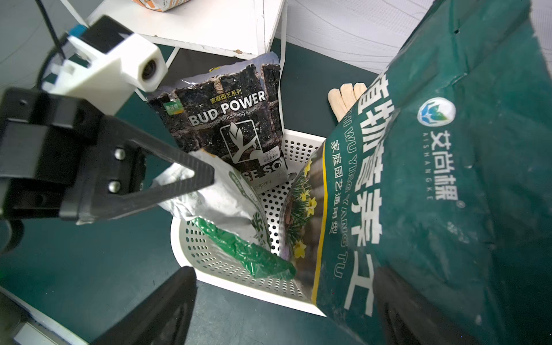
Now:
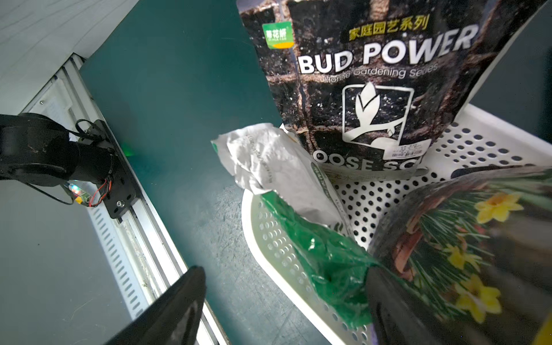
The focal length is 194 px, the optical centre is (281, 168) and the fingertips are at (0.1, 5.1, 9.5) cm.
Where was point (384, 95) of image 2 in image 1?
[241, 126]
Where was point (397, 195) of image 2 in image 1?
[286, 196]
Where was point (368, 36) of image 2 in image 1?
[220, 100]
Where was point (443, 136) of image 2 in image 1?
[286, 149]
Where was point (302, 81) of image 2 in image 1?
[195, 130]
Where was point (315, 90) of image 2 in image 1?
[204, 134]
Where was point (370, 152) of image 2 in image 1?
[252, 164]
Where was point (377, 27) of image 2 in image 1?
[222, 96]
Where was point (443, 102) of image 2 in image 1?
[272, 125]
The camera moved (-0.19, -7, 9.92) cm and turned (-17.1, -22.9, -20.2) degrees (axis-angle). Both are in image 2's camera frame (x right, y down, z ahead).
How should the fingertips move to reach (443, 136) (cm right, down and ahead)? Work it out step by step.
In image 1: (286, 149)
Lens distortion: small
Corrected for the turn = (286, 149) rotated by (17.1, 22.9, 20.2) degrees = (391, 101)
Shift in x = 391 - 443 = -52 px
Pixels from centre = 391 - 281 = 110 px
Depth = (focal length * move right - pixels from centre * move ahead) / shift = (194 * (-0.19) - 110 * 9.92) / (-52) = (-36.86 - 1091.2) / (-52) = -1128.06 / (-52) = 21.7 cm
Right of the camera ≈ 18.2 cm
Down from the camera ≈ -3.4 cm
Offset = (right, down, depth) - fingertips = (18.2, -3.4, 21.7) - (0.1, 5.1, 9.5) = (18.1, -8.5, 12.2) cm
Is that point where the fingertips would close? no
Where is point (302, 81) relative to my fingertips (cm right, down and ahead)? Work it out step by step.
In image 1: (195, 130)
Lens distortion: small, but non-square pixels can throw off triangulation
Depth ≈ 15.7 cm
Right of the camera ≈ 1.7 cm
Down from the camera ≈ -6.6 cm
Offset = (right, down, depth) - fingertips = (1.7, -6.6, 15.7) - (0.1, 5.1, 9.5) = (1.6, -11.7, 6.2) cm
Is that point where the fingertips would close? no
